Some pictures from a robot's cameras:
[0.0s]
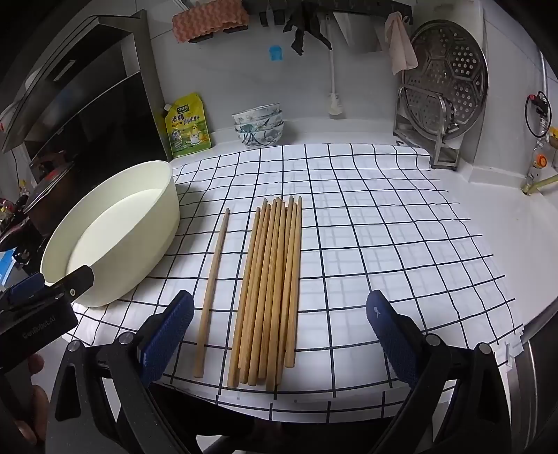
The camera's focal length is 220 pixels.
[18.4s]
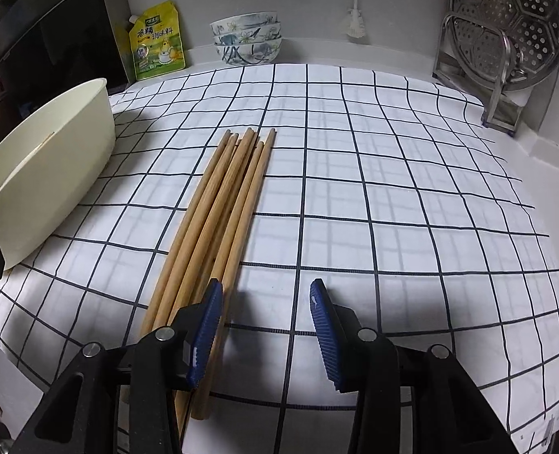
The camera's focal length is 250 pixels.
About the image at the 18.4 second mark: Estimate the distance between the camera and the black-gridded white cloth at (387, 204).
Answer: approx. 0.174 m
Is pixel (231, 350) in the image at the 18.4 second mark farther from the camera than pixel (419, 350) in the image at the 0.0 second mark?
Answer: yes
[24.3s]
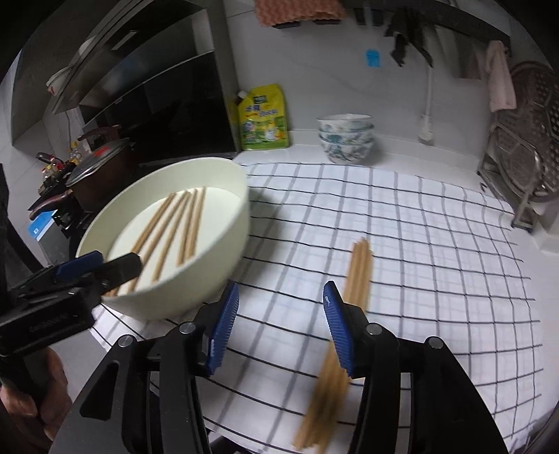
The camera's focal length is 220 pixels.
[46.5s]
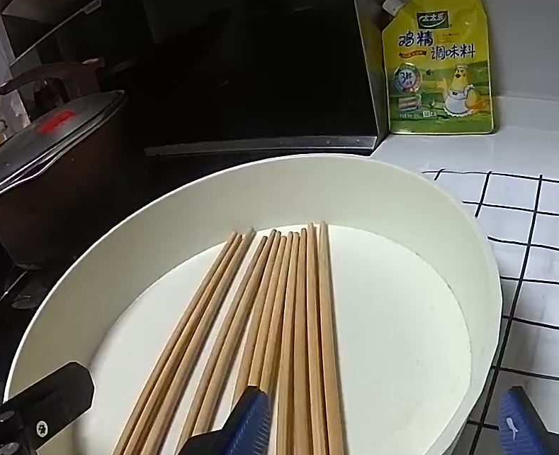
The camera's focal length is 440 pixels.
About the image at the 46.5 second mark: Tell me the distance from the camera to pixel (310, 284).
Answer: approx. 0.283 m
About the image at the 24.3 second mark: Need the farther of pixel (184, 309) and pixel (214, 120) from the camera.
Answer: pixel (214, 120)
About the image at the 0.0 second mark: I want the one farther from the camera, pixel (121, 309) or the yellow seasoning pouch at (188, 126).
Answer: the yellow seasoning pouch at (188, 126)
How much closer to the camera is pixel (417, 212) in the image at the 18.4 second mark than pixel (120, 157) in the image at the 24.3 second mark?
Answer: 0.169 m
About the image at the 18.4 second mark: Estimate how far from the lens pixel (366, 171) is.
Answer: approx. 0.197 m
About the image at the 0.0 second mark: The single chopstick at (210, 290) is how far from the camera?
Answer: approx. 0.221 m
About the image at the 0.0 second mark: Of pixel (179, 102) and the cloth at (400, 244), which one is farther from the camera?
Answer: pixel (179, 102)
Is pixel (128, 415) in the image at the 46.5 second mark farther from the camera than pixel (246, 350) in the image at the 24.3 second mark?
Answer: yes
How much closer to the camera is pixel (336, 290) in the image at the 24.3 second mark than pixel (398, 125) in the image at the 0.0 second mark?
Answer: 0.388 m
